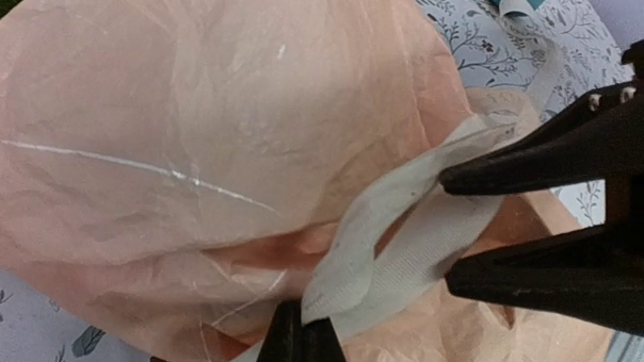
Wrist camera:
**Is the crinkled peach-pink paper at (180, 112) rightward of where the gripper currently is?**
no

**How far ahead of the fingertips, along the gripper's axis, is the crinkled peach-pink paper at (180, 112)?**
1.3 centimeters

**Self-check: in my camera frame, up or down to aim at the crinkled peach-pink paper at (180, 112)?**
up

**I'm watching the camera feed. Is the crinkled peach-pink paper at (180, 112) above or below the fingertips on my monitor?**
above

